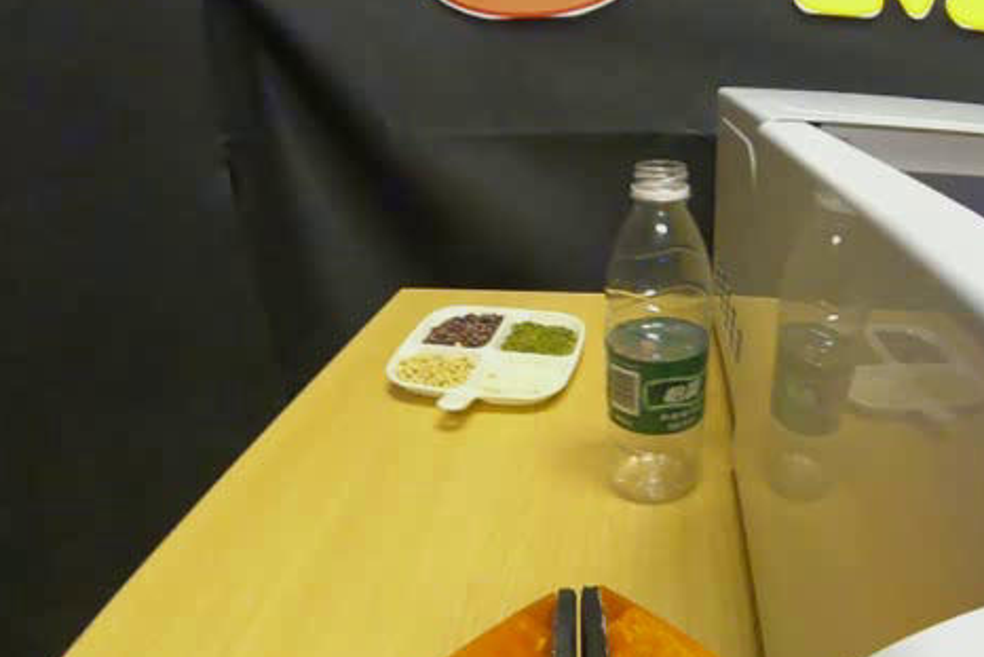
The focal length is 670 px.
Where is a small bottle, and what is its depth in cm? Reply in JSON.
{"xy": [661, 271], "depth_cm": 33.9}
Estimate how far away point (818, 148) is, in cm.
26.2
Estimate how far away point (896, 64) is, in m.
0.672
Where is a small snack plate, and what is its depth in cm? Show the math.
Pixel: (512, 377)
Endpoints: (391, 357), (579, 357)
Size in pixels = 579 − 391 = 188 px
Real size ≈ 15.6 cm
Distance from the camera = focal length × real size / size in pixels = 670 × 15.6 / 188 = 55.6 cm
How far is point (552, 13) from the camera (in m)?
0.656
